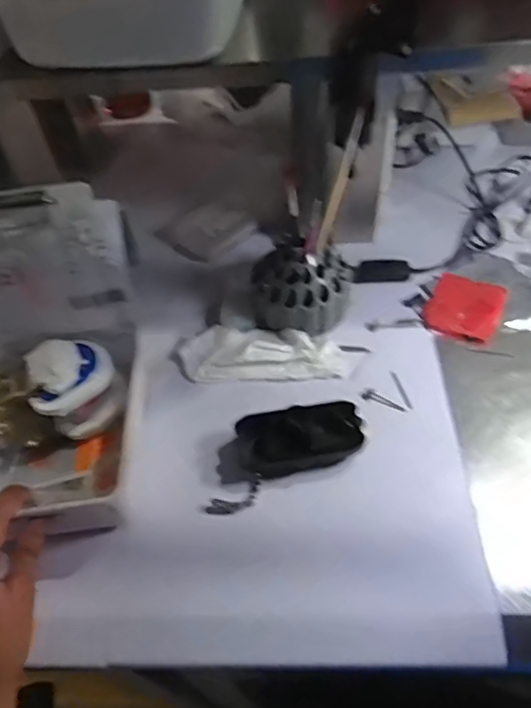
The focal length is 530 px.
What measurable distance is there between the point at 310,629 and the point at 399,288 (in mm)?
355

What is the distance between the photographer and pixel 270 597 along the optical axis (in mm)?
398

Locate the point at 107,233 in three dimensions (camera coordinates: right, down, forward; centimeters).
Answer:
(-12.8, -9.7, 43.1)

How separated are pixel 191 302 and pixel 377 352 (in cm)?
21.3

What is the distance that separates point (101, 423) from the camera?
481 millimetres

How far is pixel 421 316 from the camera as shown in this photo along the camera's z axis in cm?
55.5

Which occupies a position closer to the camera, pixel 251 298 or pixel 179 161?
pixel 251 298

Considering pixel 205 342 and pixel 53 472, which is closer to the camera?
pixel 53 472

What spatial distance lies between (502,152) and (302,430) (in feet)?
1.734

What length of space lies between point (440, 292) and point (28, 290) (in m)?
0.405

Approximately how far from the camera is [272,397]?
509 millimetres

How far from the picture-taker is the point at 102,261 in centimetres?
43.9

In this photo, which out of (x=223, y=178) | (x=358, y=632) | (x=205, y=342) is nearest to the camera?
(x=358, y=632)

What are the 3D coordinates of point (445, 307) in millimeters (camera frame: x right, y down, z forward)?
(188, -49, 554)

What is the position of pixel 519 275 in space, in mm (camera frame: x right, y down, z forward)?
(276, -86, 578)

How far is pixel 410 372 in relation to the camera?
514 millimetres

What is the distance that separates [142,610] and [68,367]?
200mm

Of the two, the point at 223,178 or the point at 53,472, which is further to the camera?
the point at 223,178

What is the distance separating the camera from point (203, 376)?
52.5 centimetres

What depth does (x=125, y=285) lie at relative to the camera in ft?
1.487

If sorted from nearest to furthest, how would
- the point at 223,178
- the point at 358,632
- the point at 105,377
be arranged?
the point at 358,632 < the point at 105,377 < the point at 223,178

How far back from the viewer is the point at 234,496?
0.446m
